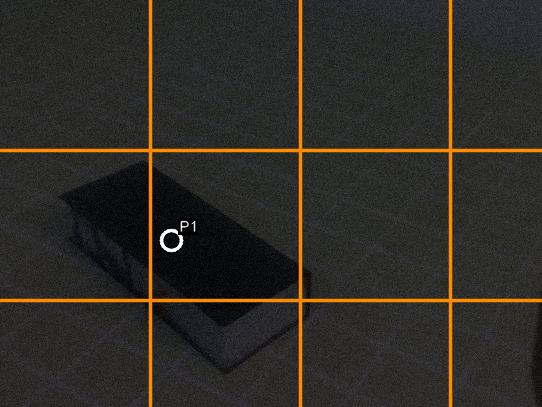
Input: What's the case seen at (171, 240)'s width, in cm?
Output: approximately 7.6 cm
